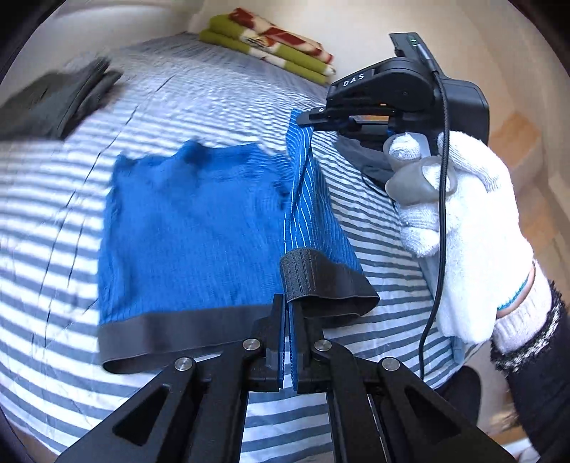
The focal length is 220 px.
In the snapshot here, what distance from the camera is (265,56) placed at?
990 mm

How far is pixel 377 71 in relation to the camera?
0.107m

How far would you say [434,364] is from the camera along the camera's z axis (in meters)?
0.258

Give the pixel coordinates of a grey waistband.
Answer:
(320,278)

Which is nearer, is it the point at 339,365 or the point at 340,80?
the point at 339,365

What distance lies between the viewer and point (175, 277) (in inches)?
6.40

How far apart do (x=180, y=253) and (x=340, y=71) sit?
72.41 inches

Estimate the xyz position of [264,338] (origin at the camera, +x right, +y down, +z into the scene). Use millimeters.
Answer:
(-9, 39, 83)

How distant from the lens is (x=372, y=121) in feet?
0.615

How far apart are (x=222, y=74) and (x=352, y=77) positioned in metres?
0.596

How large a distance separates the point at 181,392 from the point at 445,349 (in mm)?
439

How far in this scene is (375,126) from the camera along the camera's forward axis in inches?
7.35

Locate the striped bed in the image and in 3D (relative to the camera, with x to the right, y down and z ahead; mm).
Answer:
[200,106], at (-166, -261, 339)

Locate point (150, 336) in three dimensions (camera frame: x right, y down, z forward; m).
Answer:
(-0.092, 0.064, 0.119)

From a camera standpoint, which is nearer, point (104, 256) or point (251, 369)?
point (251, 369)

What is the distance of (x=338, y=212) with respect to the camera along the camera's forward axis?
341 millimetres

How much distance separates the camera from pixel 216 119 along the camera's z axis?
33.5cm

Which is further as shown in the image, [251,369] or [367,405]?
[251,369]

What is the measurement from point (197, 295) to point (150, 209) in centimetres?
9.6
